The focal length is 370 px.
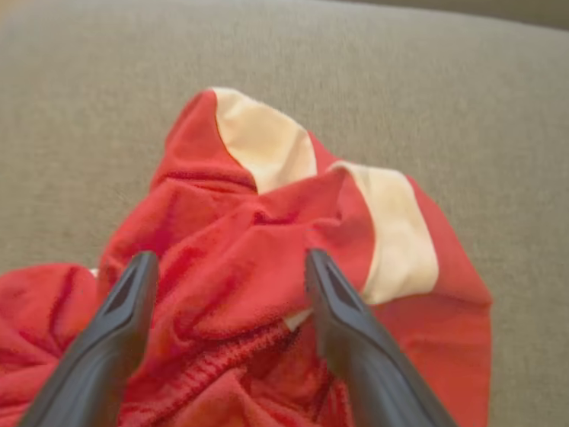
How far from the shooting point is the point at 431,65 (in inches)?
8.09

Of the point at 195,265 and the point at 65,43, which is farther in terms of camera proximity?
the point at 65,43

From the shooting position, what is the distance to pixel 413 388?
0.219ft

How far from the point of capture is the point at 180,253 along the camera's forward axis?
0.113 meters

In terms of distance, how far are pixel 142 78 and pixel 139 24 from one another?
4.4cm

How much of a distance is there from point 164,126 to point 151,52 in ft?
0.171

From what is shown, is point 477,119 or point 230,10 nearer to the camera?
point 477,119

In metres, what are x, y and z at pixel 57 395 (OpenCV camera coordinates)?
(-0.038, 0.031, 0.057)

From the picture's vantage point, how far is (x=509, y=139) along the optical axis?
188mm

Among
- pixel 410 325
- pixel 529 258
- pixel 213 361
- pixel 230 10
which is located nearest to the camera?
pixel 213 361

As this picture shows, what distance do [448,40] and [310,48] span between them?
7.7 cm

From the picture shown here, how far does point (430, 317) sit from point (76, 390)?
0.110m

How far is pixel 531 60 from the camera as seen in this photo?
21.8cm

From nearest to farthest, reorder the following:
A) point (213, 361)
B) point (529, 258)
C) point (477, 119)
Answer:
1. point (213, 361)
2. point (529, 258)
3. point (477, 119)

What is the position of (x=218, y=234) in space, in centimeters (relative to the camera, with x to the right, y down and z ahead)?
(-2.1, 0.7, 11.9)

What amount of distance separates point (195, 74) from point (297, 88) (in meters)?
0.052

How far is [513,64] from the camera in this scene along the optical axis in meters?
0.214

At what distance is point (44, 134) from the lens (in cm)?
16.6

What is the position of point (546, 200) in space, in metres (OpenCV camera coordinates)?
(0.113, -0.006, 0.176)

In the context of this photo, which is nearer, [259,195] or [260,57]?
[259,195]

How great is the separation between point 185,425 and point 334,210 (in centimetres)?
7.8

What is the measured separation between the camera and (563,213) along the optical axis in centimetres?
17.4

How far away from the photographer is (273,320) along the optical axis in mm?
106
